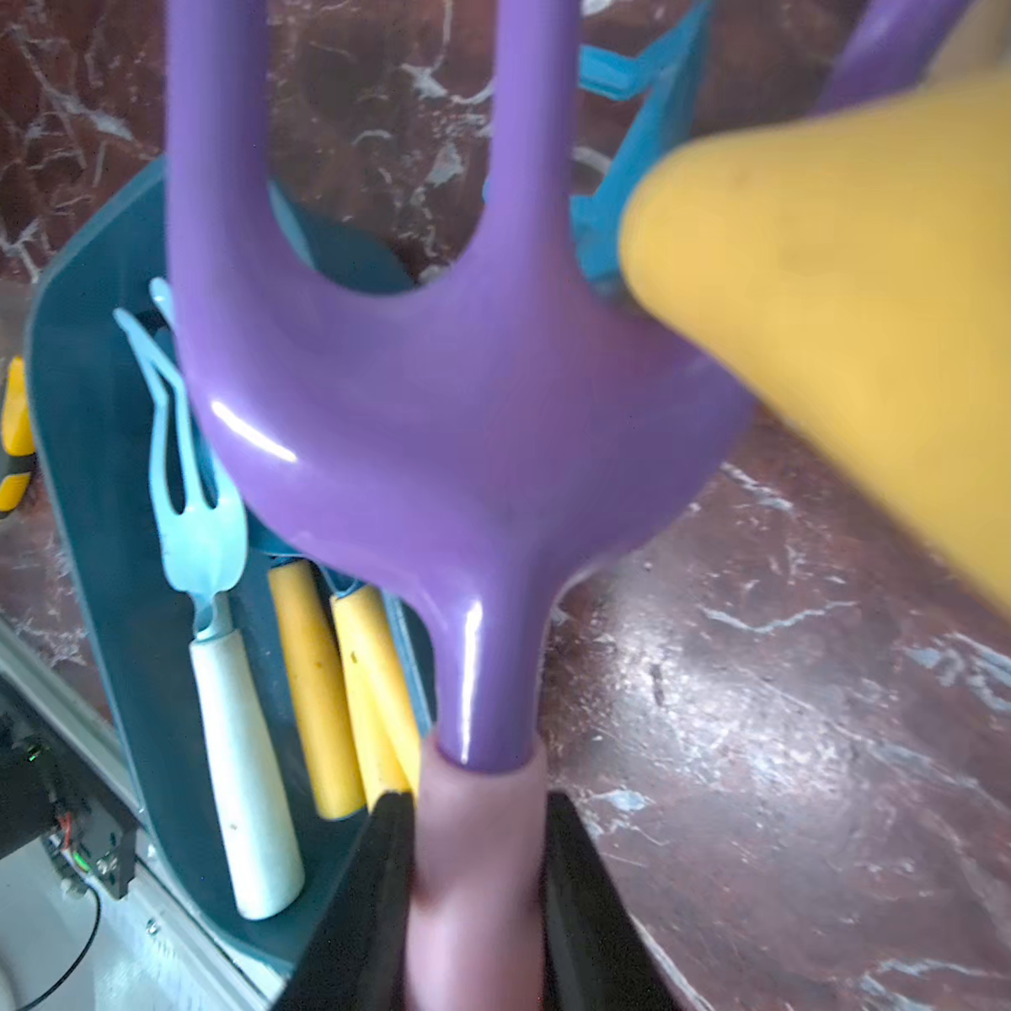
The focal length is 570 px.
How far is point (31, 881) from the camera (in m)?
0.509
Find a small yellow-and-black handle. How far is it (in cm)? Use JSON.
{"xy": [3, 472], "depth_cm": 36.0}
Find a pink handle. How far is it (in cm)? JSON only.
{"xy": [475, 932], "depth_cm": 7.0}
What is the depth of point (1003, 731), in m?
0.139
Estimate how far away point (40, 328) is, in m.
0.217
